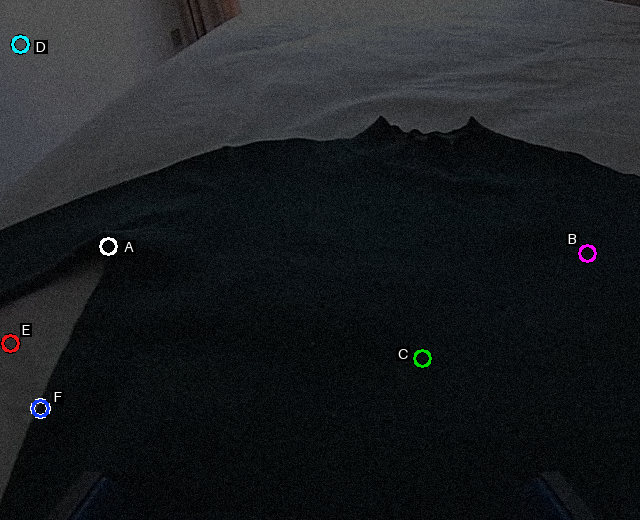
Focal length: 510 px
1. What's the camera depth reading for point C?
Somewhere near 26.9 centimetres.
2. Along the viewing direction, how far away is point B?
Roughly 32.6 centimetres.
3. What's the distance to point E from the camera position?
The depth is 33.8 centimetres.
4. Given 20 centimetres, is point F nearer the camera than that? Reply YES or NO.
NO
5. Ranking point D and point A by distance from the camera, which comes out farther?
point D
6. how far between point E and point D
Roughly 151.6 centimetres.
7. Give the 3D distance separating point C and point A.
About 26.1 centimetres, straight-line.
